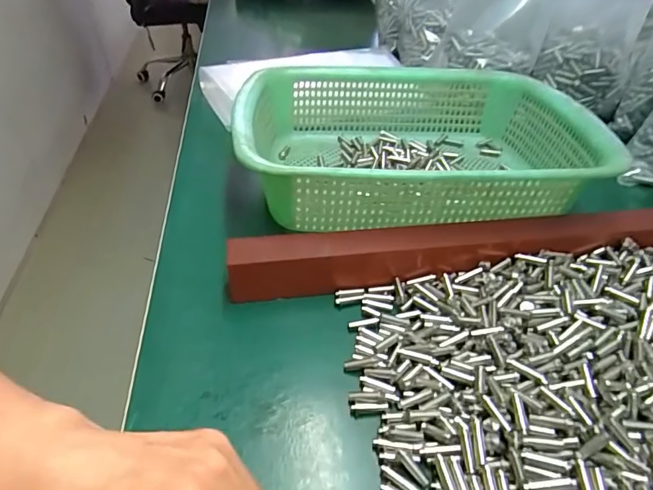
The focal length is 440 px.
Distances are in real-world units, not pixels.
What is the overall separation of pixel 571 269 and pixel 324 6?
959 mm

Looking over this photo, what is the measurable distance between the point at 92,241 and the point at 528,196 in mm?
2066

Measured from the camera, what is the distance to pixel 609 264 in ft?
1.057

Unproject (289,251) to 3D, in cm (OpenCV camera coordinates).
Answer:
(-2.5, 0.5, 29.6)

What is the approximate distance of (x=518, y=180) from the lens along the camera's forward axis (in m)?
0.311

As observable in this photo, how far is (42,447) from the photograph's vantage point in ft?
0.574

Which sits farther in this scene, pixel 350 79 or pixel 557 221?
pixel 350 79

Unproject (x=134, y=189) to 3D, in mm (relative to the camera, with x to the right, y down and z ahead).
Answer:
(-866, -252, 1991)

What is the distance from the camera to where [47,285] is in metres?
1.962

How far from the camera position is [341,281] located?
326 millimetres

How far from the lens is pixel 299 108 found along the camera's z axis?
0.477m

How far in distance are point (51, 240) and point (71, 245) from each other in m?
0.083

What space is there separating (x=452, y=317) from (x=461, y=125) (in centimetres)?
27.8

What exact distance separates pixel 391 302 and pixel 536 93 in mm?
280

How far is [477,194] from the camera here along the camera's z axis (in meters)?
0.324

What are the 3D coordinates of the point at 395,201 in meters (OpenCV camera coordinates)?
(0.051, -0.032, 0.327)

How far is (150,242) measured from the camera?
6.735ft

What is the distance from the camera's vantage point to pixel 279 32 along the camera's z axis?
42.16 inches

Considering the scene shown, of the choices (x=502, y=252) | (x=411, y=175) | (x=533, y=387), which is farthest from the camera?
(x=502, y=252)

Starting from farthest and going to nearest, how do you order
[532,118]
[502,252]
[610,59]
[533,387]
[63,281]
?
[63,281], [610,59], [532,118], [502,252], [533,387]

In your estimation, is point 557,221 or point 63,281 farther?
point 63,281

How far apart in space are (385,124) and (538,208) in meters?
0.211

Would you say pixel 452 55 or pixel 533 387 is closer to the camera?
pixel 533 387
